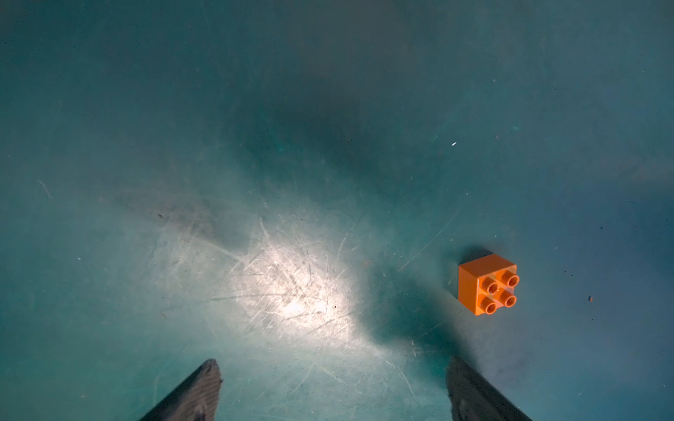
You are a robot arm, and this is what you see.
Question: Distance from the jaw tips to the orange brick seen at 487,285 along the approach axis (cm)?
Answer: 6.2

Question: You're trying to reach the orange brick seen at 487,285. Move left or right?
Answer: right

